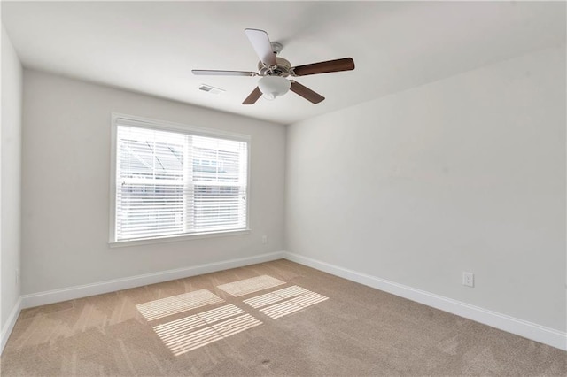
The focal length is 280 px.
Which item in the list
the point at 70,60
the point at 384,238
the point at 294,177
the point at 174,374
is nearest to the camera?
the point at 174,374

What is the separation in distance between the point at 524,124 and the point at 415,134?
1.00 m

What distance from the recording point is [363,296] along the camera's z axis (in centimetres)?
338

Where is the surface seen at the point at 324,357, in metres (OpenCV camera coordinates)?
(0.31, 1.28, 2.14)

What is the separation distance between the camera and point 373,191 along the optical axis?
3752 mm

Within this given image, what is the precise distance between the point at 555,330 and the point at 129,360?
11.1 ft

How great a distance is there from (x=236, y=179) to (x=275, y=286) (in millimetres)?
1830

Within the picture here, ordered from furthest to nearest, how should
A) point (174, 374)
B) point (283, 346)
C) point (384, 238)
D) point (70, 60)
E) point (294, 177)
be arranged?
point (294, 177)
point (384, 238)
point (70, 60)
point (283, 346)
point (174, 374)

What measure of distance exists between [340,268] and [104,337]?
293 centimetres

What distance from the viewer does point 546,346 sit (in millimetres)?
2320

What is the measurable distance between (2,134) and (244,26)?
2.03 m

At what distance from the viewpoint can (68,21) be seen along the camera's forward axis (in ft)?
6.86

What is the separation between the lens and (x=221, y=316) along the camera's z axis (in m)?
2.79

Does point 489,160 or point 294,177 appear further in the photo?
point 294,177

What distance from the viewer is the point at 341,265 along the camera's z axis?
4129 millimetres

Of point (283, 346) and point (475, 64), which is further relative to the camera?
point (475, 64)

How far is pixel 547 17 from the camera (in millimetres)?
1974

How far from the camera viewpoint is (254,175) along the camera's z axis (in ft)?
15.6

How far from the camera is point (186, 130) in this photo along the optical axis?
13.1 feet

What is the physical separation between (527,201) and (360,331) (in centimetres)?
188

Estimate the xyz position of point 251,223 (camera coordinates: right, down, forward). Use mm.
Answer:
(-543, 587, 4742)

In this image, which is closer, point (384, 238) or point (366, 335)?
point (366, 335)

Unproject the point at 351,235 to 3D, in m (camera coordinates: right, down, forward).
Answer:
(0.96, 0.67, 4.01)
